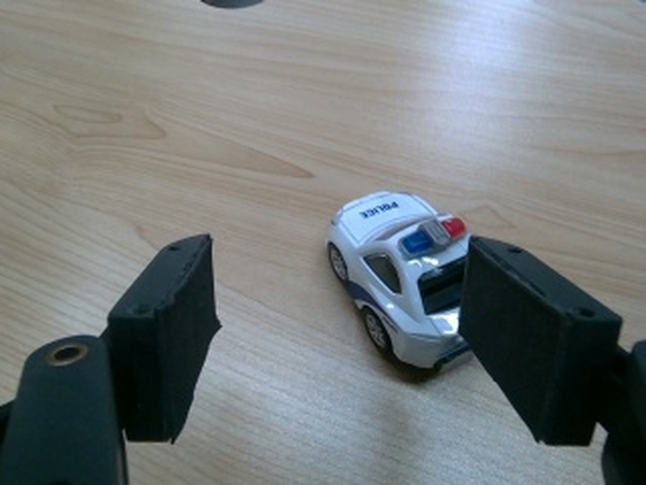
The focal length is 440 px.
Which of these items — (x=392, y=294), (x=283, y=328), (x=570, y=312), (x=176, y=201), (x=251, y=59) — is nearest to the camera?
(x=570, y=312)

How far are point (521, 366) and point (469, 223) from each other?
10.6 cm

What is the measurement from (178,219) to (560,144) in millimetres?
173

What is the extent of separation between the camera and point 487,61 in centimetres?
23.8

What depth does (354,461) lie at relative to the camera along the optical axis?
0.424ft

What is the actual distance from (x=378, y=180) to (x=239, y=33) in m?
0.129

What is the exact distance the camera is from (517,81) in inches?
9.05

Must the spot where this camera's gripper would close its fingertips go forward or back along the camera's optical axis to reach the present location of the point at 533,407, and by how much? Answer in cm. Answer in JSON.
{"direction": "back", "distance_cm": 3.6}

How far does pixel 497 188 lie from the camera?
19.0cm

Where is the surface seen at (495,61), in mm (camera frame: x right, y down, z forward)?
(92, -97, 239)

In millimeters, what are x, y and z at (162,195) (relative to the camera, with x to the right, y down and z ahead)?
(-67, -20, 180)

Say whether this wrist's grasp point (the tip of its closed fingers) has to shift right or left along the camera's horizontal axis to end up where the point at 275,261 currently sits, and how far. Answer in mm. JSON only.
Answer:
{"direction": "left", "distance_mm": 21}

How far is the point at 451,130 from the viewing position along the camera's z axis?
0.208 m

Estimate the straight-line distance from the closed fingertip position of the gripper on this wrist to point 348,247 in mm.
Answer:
34

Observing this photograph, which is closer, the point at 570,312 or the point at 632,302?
the point at 570,312

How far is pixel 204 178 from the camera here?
0.186 meters

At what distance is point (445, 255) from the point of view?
128 mm

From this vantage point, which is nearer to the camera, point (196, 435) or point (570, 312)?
point (570, 312)

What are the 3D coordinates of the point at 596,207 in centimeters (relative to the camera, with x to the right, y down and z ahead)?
(11.3, -1.5, 18.7)

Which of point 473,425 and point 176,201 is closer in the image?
point 473,425

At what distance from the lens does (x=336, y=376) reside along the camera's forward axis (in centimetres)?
14.3

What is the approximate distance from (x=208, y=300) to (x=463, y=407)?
9.1 cm

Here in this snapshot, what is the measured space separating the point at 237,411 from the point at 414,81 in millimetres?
179

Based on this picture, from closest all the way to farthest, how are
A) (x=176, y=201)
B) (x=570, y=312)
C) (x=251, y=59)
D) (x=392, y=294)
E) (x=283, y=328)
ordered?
(x=570, y=312)
(x=392, y=294)
(x=283, y=328)
(x=176, y=201)
(x=251, y=59)

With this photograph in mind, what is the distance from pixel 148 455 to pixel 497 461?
0.338 ft

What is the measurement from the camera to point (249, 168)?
0.622 feet

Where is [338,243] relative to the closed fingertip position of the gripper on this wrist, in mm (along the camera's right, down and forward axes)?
(2, -6, 38)
